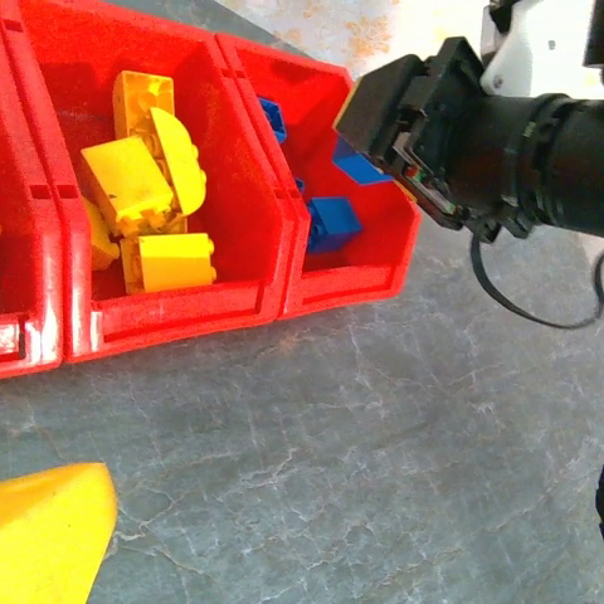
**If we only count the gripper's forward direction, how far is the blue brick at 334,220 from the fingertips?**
Still 29cm.

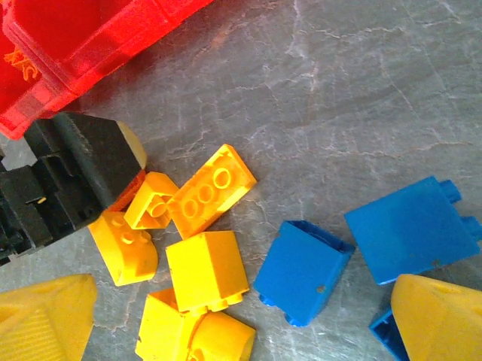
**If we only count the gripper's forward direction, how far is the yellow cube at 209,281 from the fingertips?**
Still 5cm.

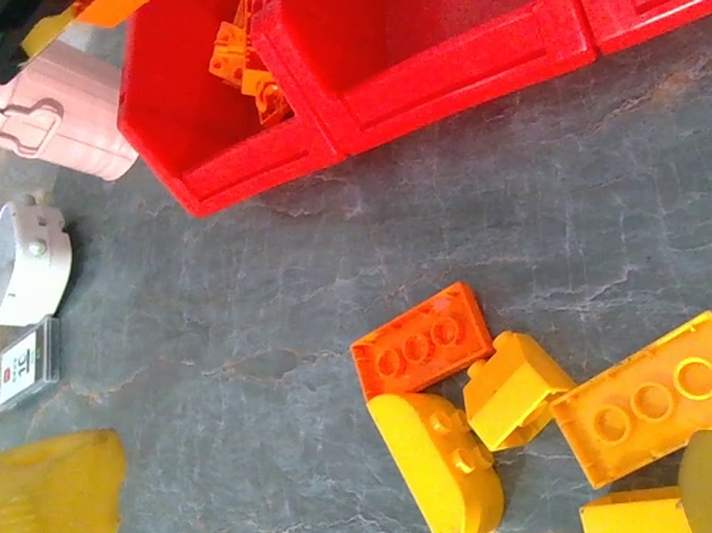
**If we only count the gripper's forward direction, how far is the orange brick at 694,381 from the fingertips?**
Still 7cm.

